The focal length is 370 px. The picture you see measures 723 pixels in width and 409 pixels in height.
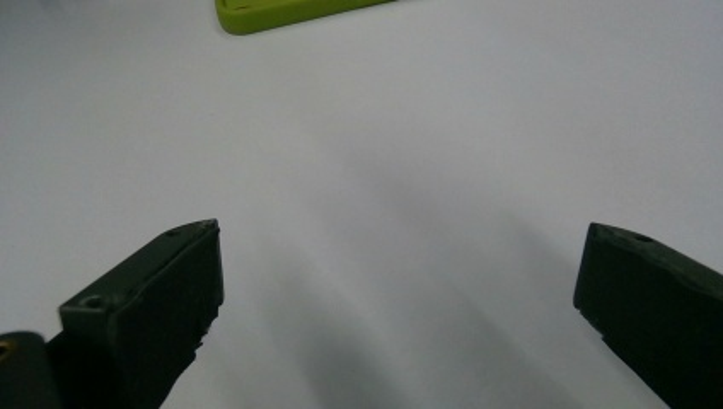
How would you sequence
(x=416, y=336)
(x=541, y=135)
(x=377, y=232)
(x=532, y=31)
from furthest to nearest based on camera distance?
(x=532, y=31) → (x=541, y=135) → (x=377, y=232) → (x=416, y=336)

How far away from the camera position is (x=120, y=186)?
0.166 meters

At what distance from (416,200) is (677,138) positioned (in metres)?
0.116

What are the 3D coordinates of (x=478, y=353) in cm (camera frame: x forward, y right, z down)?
(11.7, 3.7, 4.7)

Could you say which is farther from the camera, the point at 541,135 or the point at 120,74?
the point at 120,74

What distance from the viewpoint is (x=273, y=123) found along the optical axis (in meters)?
0.180

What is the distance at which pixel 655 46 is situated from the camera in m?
0.191

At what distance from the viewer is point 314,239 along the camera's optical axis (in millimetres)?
143

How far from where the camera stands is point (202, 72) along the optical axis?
20.7 centimetres

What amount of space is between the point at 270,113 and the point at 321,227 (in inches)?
2.86

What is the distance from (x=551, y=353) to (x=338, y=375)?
6.7 centimetres

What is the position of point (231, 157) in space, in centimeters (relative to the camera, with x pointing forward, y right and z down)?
(17.0, -6.0, -2.1)

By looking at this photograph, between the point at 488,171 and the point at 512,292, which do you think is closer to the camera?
the point at 512,292

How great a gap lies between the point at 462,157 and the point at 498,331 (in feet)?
0.242

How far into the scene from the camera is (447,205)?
0.148m

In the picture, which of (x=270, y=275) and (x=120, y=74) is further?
(x=120, y=74)

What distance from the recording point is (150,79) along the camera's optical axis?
0.679 ft

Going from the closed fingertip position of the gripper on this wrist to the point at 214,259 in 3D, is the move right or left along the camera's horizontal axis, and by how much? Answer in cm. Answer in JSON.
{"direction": "left", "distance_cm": 4.1}

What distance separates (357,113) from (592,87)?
4.51 inches

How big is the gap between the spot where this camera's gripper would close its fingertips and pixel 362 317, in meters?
0.036

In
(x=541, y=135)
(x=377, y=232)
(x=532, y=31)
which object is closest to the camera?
(x=377, y=232)

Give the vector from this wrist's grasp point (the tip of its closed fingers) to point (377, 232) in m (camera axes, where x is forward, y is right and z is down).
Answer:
(0.031, -0.003, 0.004)

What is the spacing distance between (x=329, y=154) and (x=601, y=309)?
0.386ft

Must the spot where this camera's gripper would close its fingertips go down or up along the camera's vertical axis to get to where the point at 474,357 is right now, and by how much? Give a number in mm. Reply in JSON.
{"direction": "down", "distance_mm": 42}

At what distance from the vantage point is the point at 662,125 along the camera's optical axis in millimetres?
162

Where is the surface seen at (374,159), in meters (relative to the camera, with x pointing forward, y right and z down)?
(0.163, 0.006, -0.020)

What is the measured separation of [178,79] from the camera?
0.205 m
